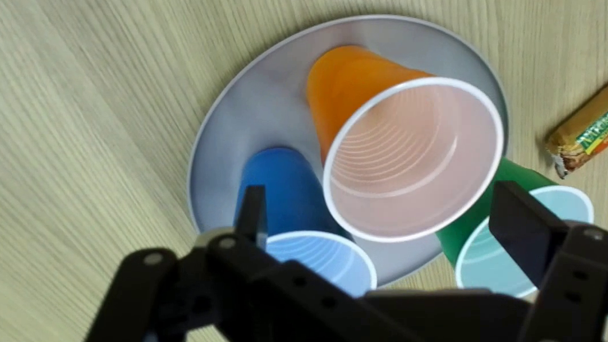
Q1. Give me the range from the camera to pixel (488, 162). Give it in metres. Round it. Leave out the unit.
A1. 0.22

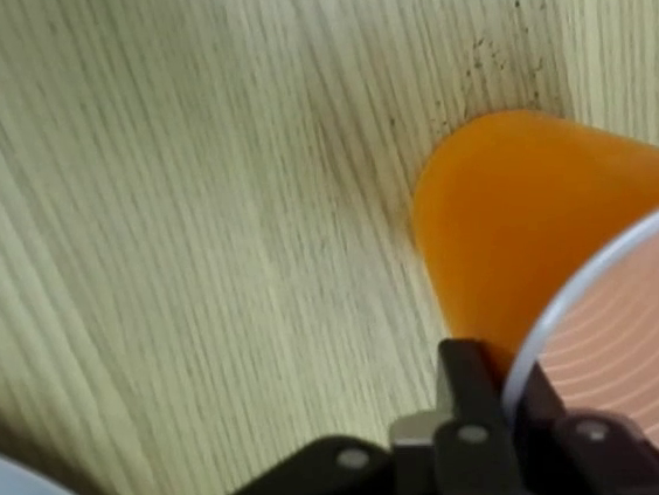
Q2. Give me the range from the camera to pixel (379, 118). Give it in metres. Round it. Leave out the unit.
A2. 0.24

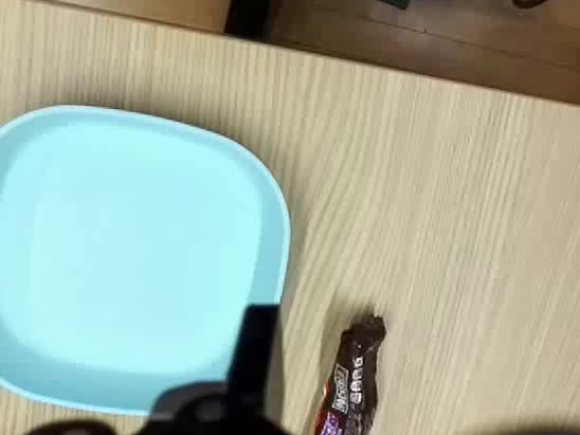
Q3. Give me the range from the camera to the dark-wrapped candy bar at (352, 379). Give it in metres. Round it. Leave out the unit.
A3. 0.49

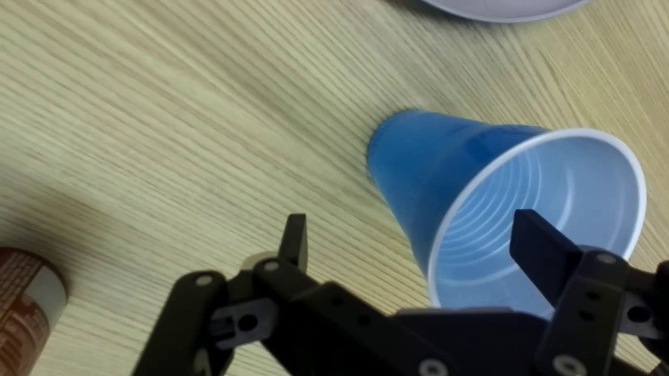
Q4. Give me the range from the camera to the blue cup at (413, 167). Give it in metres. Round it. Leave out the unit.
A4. 0.17

